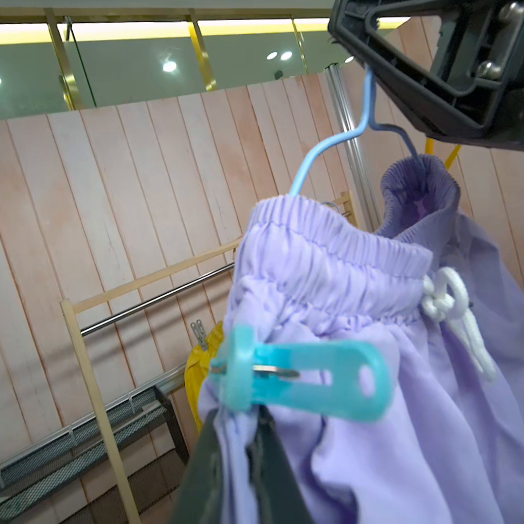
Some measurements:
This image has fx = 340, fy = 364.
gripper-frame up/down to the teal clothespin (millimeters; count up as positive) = 21
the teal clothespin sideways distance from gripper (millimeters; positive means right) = 4
